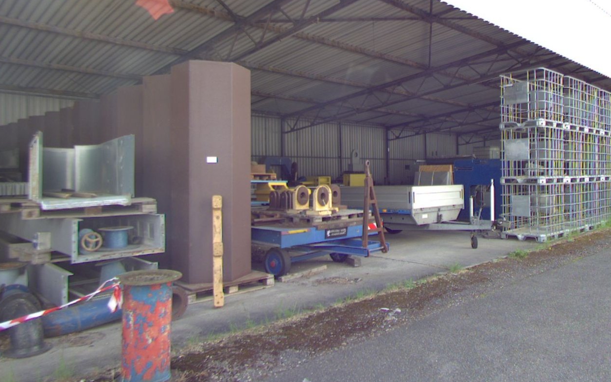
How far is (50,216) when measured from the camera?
511 cm

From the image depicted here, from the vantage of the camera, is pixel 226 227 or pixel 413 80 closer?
pixel 226 227

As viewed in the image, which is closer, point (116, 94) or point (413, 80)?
point (116, 94)

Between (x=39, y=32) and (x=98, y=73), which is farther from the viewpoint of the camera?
(x=98, y=73)

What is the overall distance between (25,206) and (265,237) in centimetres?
271

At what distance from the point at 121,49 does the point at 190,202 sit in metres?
9.30

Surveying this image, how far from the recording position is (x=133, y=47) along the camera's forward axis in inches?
526

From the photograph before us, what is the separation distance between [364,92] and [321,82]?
180 cm

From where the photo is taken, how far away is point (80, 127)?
884 centimetres

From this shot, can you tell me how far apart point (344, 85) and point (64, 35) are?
9.53 meters

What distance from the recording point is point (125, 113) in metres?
7.38

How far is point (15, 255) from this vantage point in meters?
5.96

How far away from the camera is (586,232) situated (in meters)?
10.3

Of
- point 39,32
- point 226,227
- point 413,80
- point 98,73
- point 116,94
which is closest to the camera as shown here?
point 226,227

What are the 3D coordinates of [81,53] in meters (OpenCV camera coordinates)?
(-5.93, -3.57, 13.57)

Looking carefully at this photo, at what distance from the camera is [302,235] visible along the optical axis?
21.0 feet

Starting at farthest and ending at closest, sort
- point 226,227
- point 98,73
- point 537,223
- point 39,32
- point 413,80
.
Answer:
1. point 413,80
2. point 98,73
3. point 39,32
4. point 537,223
5. point 226,227

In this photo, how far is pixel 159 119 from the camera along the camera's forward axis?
6.57 m

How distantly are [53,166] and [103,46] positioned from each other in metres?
7.18

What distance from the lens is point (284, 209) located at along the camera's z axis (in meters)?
7.57

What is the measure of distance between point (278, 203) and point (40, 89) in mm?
12367

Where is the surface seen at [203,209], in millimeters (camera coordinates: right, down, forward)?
(-1149, 202, 5781)

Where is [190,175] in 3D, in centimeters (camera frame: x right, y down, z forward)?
(-130, -18, 578)
